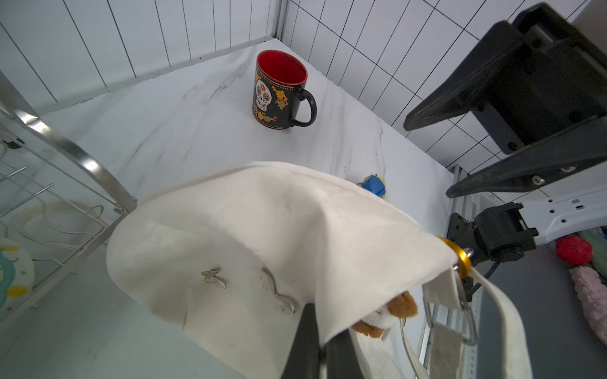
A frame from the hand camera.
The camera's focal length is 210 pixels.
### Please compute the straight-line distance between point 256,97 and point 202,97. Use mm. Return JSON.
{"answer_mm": 121}

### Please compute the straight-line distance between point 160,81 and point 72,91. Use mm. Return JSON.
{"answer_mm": 131}

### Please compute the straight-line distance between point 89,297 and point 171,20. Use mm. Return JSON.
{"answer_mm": 476}

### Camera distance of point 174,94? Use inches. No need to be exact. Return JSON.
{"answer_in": 17}

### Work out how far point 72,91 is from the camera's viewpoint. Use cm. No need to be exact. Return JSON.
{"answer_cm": 36}

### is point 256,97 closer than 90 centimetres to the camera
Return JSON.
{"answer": true}

